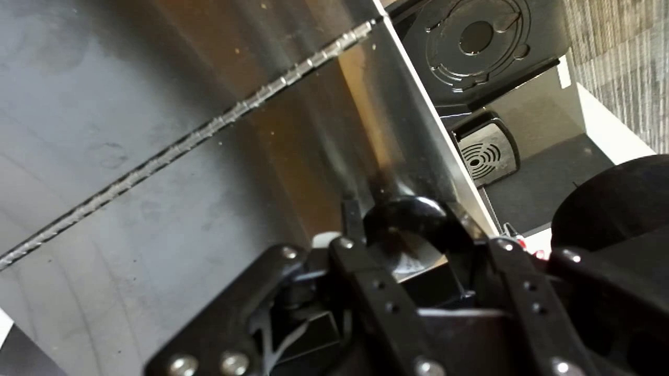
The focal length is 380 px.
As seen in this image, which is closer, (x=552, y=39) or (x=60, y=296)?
(x=60, y=296)

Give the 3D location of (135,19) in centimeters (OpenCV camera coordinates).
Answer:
(-6.8, -5.8, 13.1)

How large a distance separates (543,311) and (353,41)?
10.7 cm

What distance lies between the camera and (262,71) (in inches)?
5.80

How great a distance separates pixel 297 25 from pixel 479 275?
0.357ft

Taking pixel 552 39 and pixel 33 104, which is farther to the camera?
pixel 552 39

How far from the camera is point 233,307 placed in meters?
0.10

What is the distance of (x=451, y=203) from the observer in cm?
16.7

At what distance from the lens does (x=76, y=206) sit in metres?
0.18

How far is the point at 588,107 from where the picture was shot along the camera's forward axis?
0.77 meters

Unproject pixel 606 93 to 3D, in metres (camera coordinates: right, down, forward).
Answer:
(1.338, -0.467, 1.895)

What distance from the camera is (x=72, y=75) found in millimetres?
143

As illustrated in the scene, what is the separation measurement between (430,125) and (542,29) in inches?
21.70

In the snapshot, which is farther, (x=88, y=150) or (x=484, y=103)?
(x=484, y=103)

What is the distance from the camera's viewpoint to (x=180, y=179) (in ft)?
0.58

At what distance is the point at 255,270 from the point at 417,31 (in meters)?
0.55

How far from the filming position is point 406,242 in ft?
0.53

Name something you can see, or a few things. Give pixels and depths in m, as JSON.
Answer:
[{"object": "metal hinge", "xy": [203, 134], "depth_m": 0.164}, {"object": "round dark knob", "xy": [417, 206], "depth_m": 0.158}]
